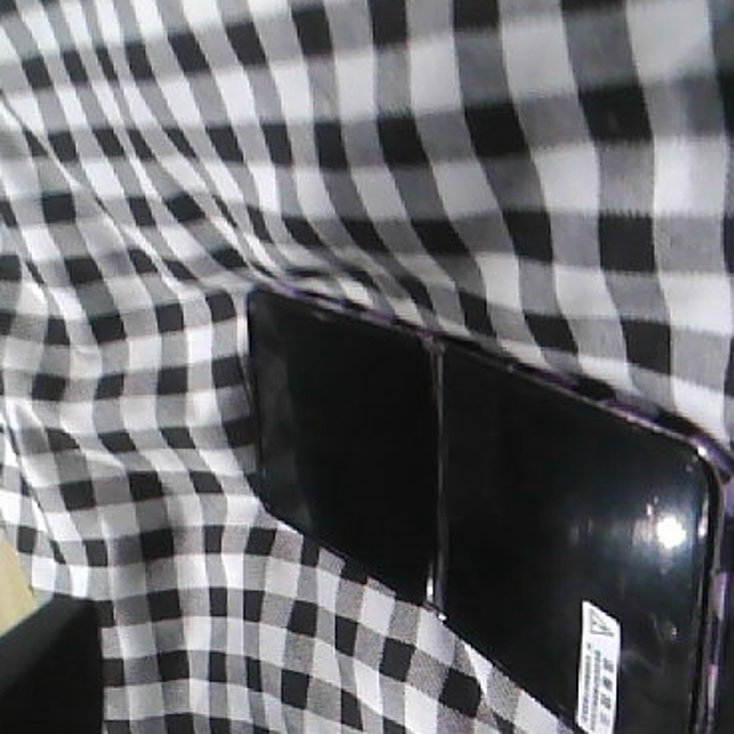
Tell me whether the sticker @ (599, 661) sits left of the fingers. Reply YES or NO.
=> NO
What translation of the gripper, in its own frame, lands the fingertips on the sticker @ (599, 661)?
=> right by 3.9 centimetres / down by 4.9 centimetres / forward by 7.4 centimetres
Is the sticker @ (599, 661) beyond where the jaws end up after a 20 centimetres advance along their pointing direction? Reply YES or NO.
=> NO
